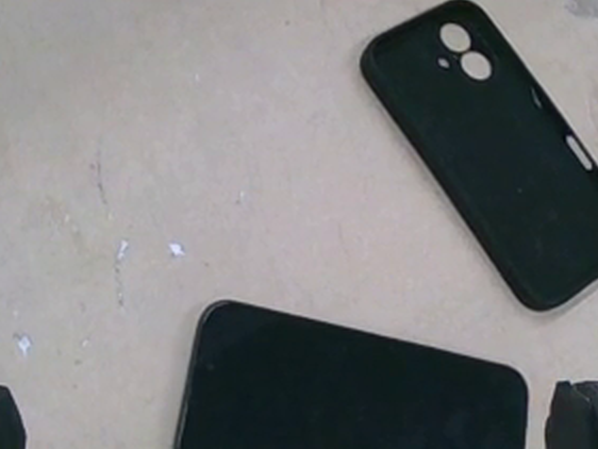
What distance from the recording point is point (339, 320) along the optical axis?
0.39m

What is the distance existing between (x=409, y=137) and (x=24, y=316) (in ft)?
0.62

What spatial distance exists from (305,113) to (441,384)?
0.14 metres

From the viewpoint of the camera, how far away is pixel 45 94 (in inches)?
15.20

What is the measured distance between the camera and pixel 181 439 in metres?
0.34

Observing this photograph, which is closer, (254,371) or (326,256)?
(254,371)

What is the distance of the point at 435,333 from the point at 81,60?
0.629ft

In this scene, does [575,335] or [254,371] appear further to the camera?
[575,335]

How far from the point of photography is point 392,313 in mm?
394

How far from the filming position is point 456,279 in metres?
0.41

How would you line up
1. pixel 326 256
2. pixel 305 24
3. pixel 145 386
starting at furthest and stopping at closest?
pixel 305 24
pixel 326 256
pixel 145 386

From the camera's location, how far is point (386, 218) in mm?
409

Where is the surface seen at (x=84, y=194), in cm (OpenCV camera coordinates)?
(-8.7, -1.2, 37.5)

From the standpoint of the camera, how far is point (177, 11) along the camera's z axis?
0.42 m

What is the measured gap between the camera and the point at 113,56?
0.40 metres

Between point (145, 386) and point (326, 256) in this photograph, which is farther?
point (326, 256)

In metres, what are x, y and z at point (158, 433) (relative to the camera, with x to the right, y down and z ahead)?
(-0.054, 0.080, 0.350)

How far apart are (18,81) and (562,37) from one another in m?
0.27

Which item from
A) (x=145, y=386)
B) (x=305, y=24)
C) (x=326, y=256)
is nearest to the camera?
(x=145, y=386)

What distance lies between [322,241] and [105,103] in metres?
0.11

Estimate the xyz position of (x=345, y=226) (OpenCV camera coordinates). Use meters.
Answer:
(0.021, 0.001, 0.402)

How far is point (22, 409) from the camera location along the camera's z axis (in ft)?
1.12

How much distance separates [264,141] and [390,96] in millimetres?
65
